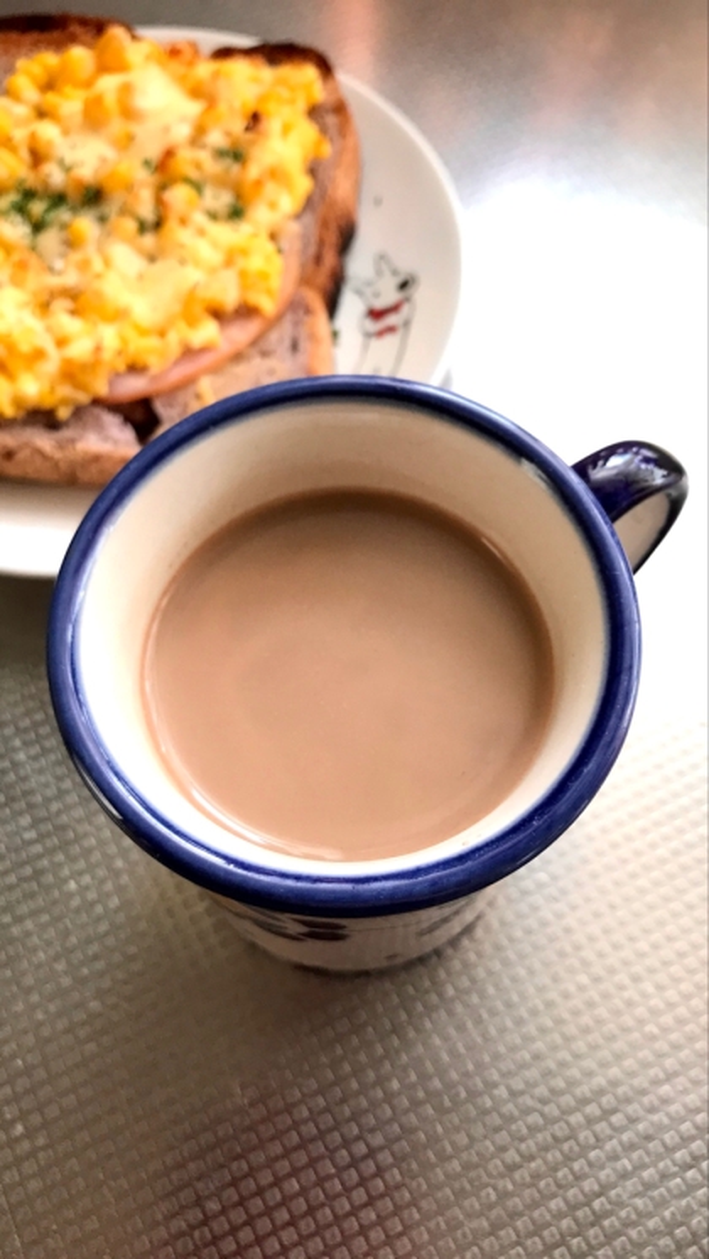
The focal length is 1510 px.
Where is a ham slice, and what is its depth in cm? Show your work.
Location: (221, 351)
Endpoints: (115, 405), (299, 272)
Span in the image = √((299 - 115)² + (405 - 272)²) = 227 px
Real span ≈ 5.2 cm
Distance from the camera = focal length · real span / span in the image = 1510 · 5.2 / 227 = 34.6 cm
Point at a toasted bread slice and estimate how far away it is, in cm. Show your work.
Location: (331, 176)
Endpoints: (304, 48), (331, 311)
Span in the image = √((331 - 304)² + (311 - 48)²) = 264 px
Real span ≈ 6.5 cm
Distance from the camera = focal length · real span / span in the image = 1510 · 6.5 / 264 = 37.2 cm
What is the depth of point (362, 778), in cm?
24.1
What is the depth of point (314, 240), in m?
0.37
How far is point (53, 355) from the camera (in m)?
0.34
